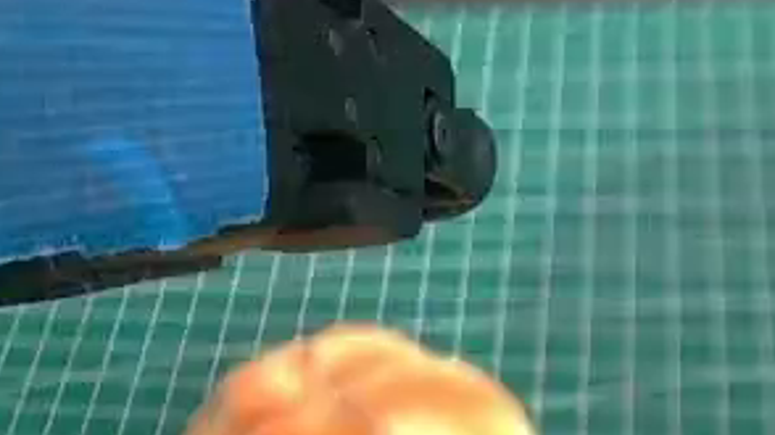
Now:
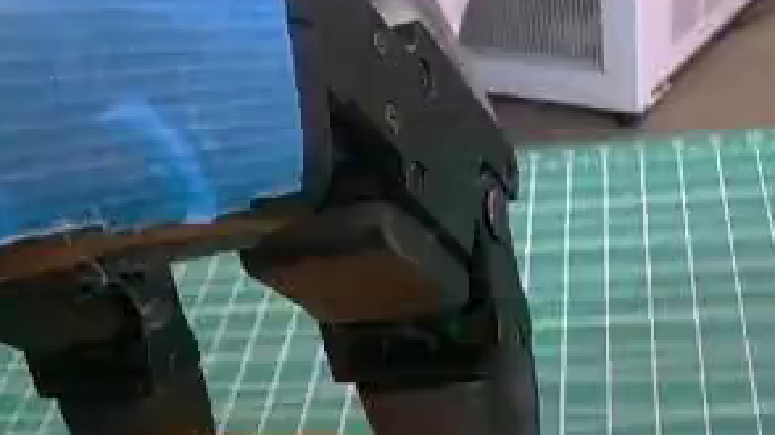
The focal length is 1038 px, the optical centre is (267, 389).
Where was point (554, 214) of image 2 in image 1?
[543, 85]
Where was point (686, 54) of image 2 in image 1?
out of view
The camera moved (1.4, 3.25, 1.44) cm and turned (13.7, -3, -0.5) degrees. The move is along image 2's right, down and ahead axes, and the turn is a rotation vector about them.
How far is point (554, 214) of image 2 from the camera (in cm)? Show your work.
Match in image 1: (543, 85)
Lens distortion: small
Corrected for the turn = (543, 85) rotated by (-13.7, 3, 0.5) degrees = (592, 341)
Shift in y = 341 - 214 = 127 px
Pixels from centre = 341 - 389 = -48 px
Depth = (focal length * move down - pixels from centre * move ahead) / shift = (1038 * 3.25 - (-48) * 1.44) / 127 = (3373.5 - (-69.12)) / 127 = 3442.62 / 127 = 27.1 cm
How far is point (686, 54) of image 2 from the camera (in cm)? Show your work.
Match in image 1: out of view, so can't triangulate
Estimated depth ~ 159.9 cm
